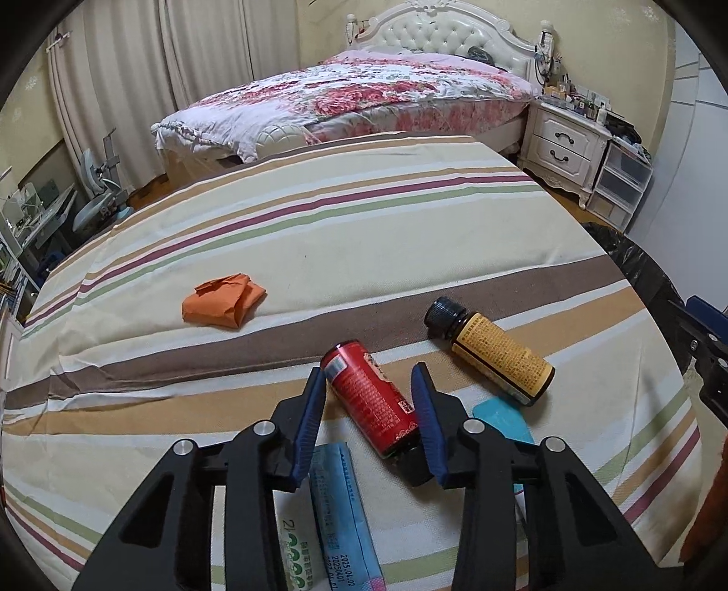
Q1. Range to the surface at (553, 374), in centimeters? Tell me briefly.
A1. From the lens, the surface at (553, 374) is about 11cm away.

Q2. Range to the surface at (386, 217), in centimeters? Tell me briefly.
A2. From the lens, the surface at (386, 217) is about 21cm away.

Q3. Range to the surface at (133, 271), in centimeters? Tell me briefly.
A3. From the lens, the surface at (133, 271) is about 20cm away.

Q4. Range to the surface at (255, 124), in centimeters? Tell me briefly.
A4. From the lens, the surface at (255, 124) is about 43cm away.

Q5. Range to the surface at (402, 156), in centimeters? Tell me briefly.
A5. From the lens, the surface at (402, 156) is about 28cm away.

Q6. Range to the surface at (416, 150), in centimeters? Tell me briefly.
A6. From the lens, the surface at (416, 150) is about 29cm away.

